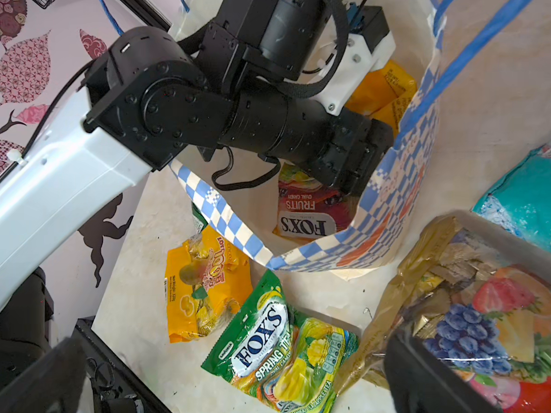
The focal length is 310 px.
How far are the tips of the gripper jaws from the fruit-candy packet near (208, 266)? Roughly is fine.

From the fingertips, the distance to the fruit-candy packet near (208, 266) comes to 0.39 metres.

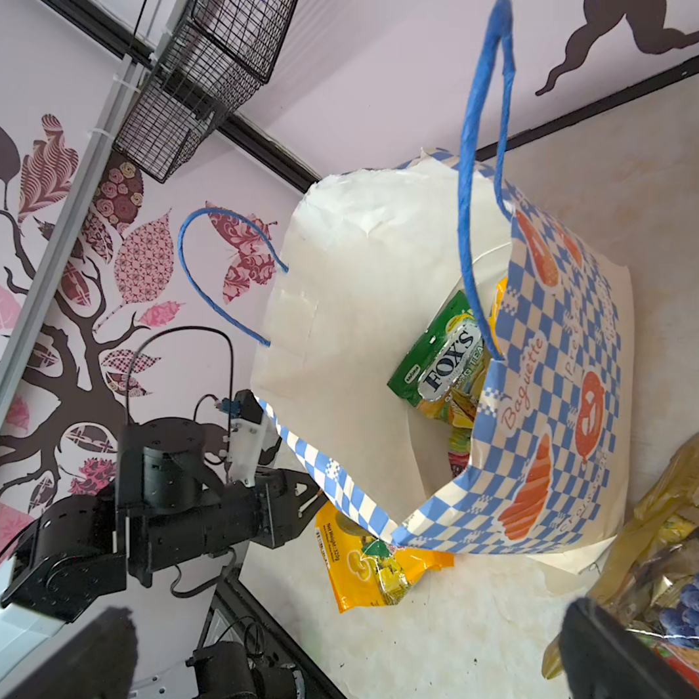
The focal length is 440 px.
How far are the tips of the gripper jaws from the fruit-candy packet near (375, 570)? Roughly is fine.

From the fingertips, the distance to the fruit-candy packet near (375, 570) comes to 0.44 metres.

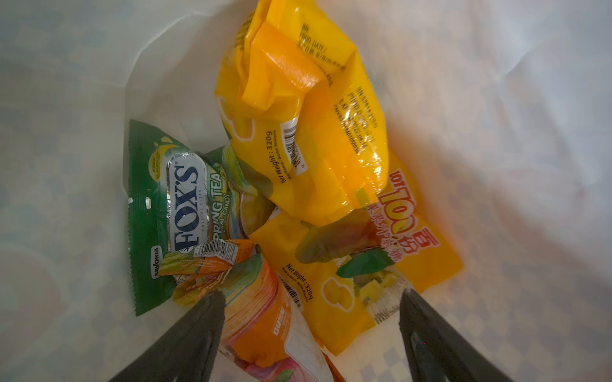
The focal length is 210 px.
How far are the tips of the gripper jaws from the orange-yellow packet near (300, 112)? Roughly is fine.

From the fingertips, the distance to the orange-yellow packet near (300, 112) comes to 0.10 metres.

